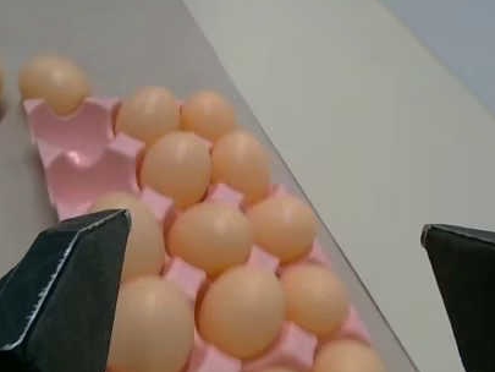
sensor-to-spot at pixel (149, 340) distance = 19.3 centimetres
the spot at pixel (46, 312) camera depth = 6.1 centimetres
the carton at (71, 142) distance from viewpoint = 28.9 centimetres
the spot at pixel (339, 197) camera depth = 37.1 centimetres
